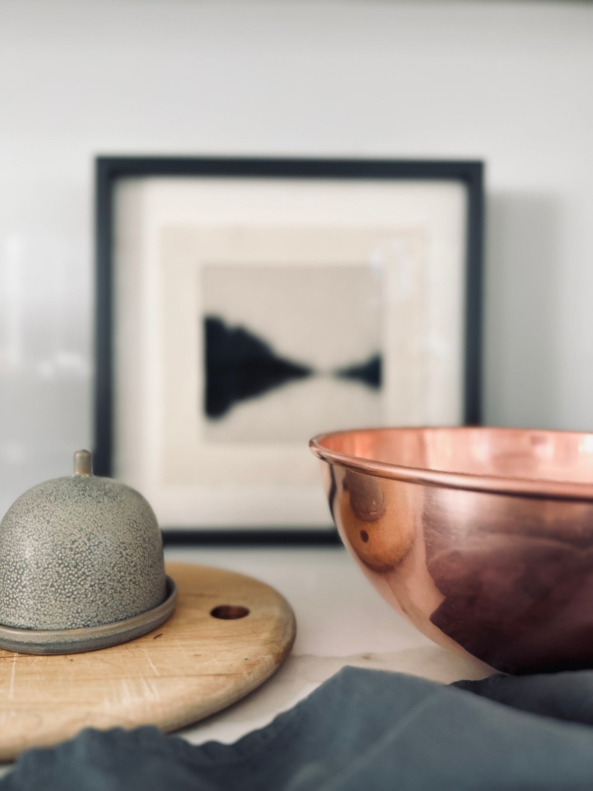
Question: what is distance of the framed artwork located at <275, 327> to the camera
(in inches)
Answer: 21.7

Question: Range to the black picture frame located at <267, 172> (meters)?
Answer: 0.539

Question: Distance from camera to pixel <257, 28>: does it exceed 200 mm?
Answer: Yes

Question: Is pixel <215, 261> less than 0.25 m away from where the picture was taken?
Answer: No

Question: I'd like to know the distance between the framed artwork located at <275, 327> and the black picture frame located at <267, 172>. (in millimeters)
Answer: 120

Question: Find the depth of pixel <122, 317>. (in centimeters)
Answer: 54.6

